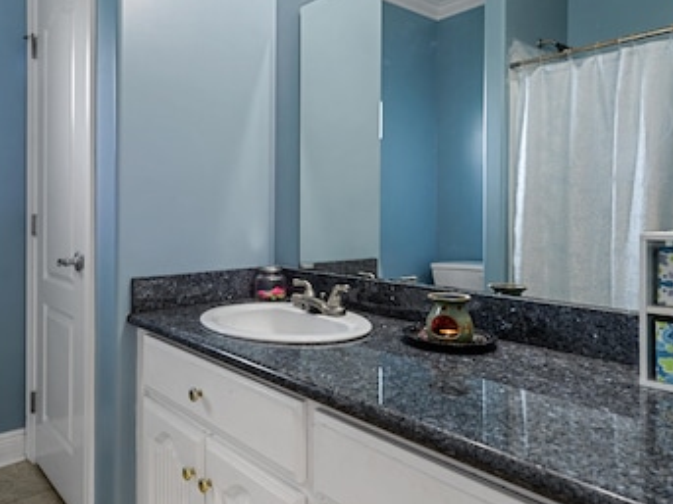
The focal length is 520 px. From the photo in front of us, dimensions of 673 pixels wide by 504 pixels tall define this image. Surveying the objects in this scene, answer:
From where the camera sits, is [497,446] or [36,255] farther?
[36,255]

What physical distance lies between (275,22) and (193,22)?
36 centimetres

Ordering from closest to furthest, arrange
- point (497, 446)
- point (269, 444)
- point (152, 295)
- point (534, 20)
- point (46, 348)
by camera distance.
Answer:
point (497, 446) < point (269, 444) < point (534, 20) < point (152, 295) < point (46, 348)

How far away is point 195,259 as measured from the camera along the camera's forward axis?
1.66 m

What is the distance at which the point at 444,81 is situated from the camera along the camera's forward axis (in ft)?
4.80

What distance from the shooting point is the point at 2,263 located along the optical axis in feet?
6.88

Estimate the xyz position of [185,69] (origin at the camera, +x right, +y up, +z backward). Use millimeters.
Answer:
(-488, 584, -1597)

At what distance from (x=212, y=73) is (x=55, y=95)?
2.38 feet

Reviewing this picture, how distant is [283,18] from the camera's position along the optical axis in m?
1.85

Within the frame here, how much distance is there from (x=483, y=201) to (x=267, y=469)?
0.83 meters

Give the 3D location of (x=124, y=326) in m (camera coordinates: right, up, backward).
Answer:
(-0.64, -0.22, -1.49)

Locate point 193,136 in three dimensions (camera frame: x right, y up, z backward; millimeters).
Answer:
(-470, 376, -1630)

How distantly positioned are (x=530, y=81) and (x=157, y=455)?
53.8 inches

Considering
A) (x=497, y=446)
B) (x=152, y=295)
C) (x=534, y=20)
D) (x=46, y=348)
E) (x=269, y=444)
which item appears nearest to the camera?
(x=497, y=446)

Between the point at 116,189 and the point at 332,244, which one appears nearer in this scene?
the point at 116,189

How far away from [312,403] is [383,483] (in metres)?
0.19

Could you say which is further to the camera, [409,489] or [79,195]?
[79,195]

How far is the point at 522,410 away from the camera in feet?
2.81

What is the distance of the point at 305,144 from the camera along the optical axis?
1.79 m

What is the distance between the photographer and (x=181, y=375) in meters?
1.30

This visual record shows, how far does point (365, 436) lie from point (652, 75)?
915mm

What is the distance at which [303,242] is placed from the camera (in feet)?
5.90

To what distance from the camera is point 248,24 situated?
1788mm
